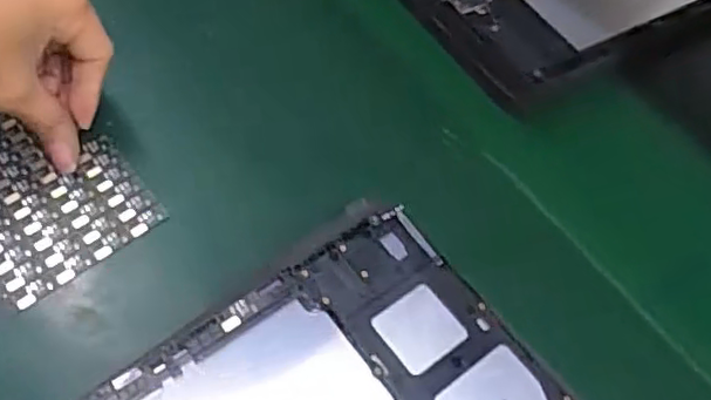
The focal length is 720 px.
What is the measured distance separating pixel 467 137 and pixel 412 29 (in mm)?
76

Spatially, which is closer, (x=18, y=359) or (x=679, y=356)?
(x=18, y=359)

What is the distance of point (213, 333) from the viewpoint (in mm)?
295

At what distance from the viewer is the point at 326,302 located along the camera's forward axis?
1.017 ft

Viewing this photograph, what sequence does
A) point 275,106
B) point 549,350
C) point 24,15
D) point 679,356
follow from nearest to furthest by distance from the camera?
point 24,15, point 549,350, point 679,356, point 275,106

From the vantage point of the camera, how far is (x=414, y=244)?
0.333 meters

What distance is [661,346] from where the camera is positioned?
36.1 centimetres

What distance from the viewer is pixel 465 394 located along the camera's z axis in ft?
1.006

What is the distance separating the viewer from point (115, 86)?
0.368 m

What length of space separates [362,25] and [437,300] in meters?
0.184

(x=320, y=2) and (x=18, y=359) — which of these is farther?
(x=320, y=2)

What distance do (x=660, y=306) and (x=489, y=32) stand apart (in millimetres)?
163

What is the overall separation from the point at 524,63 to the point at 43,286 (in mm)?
275

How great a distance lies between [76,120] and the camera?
1.083ft

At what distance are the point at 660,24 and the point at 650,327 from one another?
0.194 meters

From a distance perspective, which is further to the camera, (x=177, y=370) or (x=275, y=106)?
(x=275, y=106)

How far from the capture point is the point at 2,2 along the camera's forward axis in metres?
0.280

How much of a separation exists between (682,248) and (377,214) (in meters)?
0.162

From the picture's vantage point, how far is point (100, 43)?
1.023ft

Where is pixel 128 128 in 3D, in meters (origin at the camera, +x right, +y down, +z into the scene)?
(-0.120, -0.037, 0.365)

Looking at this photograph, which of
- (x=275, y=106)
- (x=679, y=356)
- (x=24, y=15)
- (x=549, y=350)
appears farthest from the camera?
(x=275, y=106)

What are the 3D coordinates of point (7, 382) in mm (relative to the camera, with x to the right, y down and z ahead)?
(-147, 78, 293)

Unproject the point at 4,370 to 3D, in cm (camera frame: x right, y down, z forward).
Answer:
(-15.0, 7.3, 29.5)
